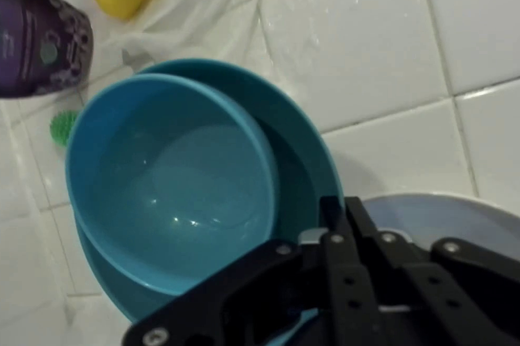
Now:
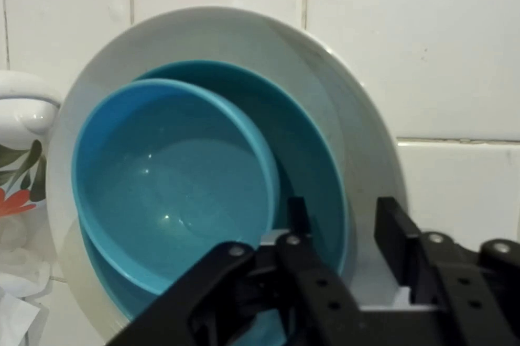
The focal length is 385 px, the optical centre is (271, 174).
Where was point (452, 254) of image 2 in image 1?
on the gripper
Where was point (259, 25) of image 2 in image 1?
[447, 204]
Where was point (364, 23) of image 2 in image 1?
out of view
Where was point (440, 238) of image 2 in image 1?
on the gripper
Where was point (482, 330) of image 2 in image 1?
on the gripper
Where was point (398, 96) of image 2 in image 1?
out of view
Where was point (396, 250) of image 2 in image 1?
on the gripper
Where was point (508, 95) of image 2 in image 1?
out of view
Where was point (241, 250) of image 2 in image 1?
on the gripper
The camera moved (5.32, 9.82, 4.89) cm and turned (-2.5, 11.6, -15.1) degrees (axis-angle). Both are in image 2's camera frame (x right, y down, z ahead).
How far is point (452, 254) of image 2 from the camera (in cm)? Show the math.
Same point in image 1: it moves with the camera, so can't triangulate
Estimated depth ≈ 11.7 cm
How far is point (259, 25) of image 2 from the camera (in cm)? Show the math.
Same point in image 1: (447, 204)
Lens distortion: small
Without the rotation = (447, 204) rotated by (2.5, -11.6, 15.1) degrees = (349, 218)
Disparity in y = 218 - 25 = 193 px
Pixels from centre = 218 - 174 = 44 px
Depth = (focal length × move down - pixels from centre × move ahead) / disparity = (385 × 9.82 - 44 × 4.89) / 193 = (3780.7 - 215.16) / 193 = 3565.54 / 193 = 18.5 cm
